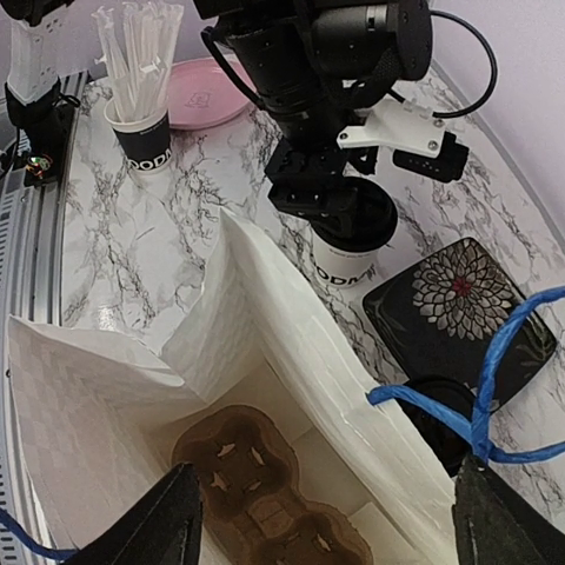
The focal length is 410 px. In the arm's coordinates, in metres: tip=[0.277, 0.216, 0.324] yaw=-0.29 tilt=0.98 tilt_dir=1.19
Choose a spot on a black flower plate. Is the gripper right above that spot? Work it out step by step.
Black flower plate: at (437, 314)
Going straight down, the gripper lands at: (289, 489)
Offset right in the image ≈ 0.172 m
Offset up in the image ≈ 0.193 m
Image right, in the arm's axes = (cos(yaw), sin(yaw)) = (cos(-0.29), sin(-0.29)) = (0.958, -0.286)
Image up, in the arm's axes = (-sin(yaw), cos(yaw)) = (0.286, 0.958)
Move = offset right · image right + offset up · image up = 0.172 · (0.958, -0.286) + 0.193 · (0.286, 0.958) = (0.220, 0.136) m
Target = tip + move = (0.277, 0.216) + (0.220, 0.136) = (0.497, 0.352) m
Length of the move = √(0.220² + 0.136²) = 0.259 m
Lined up (within 0.02 m)? 0.259 ≥ 0.02, so no
